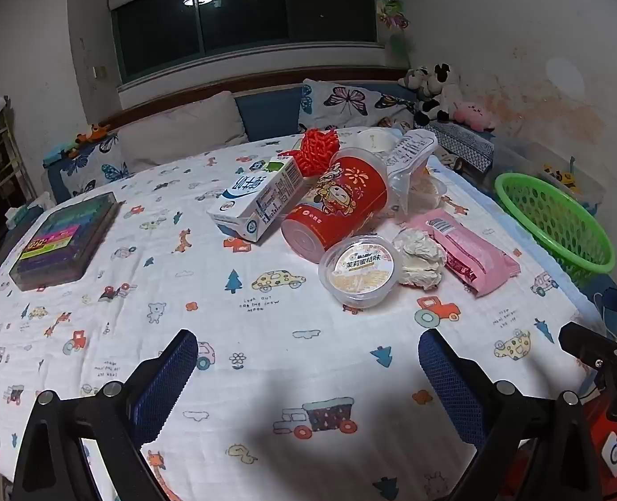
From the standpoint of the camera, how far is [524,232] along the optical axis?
11.17 inches

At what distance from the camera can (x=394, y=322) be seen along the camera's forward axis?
216mm

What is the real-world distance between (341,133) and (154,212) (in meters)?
0.46

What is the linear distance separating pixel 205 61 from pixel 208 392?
6.808ft

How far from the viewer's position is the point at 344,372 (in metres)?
0.19

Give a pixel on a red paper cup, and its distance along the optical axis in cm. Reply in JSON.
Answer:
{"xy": [336, 206], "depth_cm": 25.4}

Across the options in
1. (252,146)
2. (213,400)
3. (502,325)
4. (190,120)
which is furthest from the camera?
(190,120)

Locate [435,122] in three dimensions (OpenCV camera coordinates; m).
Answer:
(0.654, -0.661, 1.187)

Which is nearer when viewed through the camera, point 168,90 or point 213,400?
point 213,400

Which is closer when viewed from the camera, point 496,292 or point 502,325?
point 502,325

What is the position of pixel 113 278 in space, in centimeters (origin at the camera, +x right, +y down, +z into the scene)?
(-25.3, 3.6, 28.8)

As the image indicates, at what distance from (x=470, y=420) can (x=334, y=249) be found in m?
0.19

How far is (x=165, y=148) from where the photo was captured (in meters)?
1.03

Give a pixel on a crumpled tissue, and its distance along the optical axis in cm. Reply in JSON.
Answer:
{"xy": [422, 259], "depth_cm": 21.6}

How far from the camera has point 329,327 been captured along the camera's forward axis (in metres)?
0.22

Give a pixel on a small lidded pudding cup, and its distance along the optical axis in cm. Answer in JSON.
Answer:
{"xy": [360, 270], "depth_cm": 22.5}

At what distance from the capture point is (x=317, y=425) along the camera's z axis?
157 mm

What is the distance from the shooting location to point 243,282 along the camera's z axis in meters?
0.27

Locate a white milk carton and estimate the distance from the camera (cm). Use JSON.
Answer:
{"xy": [258, 202], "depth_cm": 29.0}

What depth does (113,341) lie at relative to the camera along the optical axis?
0.21 m

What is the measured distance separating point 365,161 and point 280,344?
202mm

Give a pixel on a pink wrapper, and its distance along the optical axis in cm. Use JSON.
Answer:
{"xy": [471, 250], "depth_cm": 23.5}
